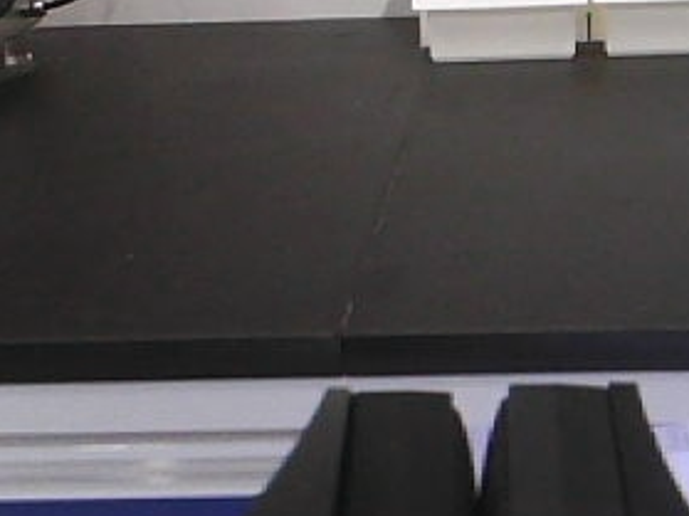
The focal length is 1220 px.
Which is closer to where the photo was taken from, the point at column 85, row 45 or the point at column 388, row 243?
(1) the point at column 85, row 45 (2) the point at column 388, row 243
(2)
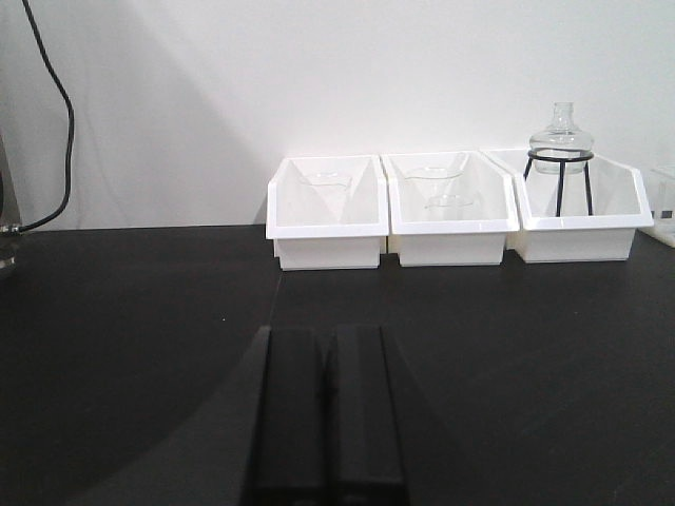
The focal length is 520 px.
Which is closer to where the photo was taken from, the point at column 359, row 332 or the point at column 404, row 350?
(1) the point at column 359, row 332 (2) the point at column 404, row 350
(1)
